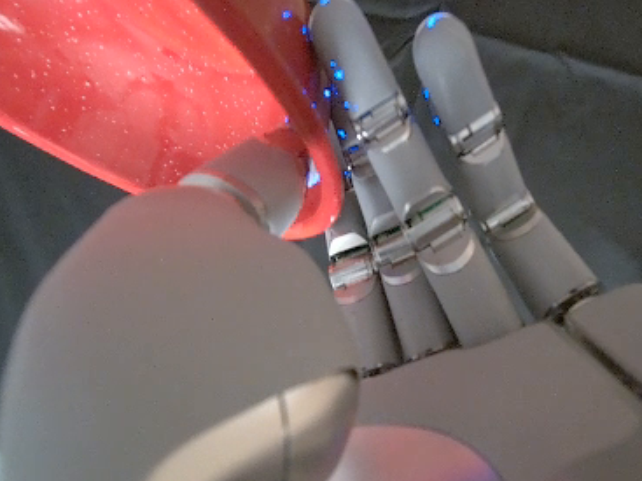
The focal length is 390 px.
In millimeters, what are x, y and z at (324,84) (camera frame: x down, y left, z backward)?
(-35, -2, -99)

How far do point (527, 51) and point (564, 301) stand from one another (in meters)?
0.353

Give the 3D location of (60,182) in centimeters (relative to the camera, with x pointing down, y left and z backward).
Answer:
(-7.4, 37.0, -64.1)

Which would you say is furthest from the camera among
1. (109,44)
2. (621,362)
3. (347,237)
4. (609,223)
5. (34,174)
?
(34,174)

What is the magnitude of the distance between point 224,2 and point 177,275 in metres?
0.048

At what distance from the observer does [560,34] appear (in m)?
0.341

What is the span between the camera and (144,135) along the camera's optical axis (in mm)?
181

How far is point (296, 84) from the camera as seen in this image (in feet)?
0.288

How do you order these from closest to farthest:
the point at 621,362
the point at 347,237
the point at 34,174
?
the point at 621,362 → the point at 347,237 → the point at 34,174

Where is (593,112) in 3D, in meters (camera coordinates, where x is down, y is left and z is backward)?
(-0.110, -0.256, -0.335)

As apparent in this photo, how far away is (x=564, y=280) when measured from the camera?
0.084 metres

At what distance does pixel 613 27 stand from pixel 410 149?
1.214ft

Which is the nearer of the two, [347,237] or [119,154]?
[347,237]

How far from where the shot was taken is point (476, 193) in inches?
3.77

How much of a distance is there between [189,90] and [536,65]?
327 millimetres

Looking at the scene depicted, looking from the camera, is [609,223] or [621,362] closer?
[621,362]

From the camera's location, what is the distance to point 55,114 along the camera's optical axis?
0.171 meters

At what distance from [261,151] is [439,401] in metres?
0.063

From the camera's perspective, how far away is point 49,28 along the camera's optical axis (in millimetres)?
159

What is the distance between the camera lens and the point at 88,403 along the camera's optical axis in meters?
0.047

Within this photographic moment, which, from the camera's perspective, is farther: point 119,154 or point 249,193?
point 119,154

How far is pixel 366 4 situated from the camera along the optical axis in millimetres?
407

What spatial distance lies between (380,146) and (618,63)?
0.367 meters
